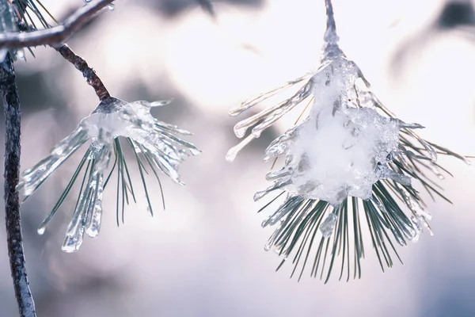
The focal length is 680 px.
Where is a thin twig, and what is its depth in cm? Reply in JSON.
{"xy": [84, 70], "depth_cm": 35.2}
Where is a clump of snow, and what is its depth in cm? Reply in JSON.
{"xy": [336, 143], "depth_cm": 32.8}
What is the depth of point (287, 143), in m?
0.337
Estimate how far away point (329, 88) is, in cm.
33.3
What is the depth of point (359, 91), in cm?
33.9
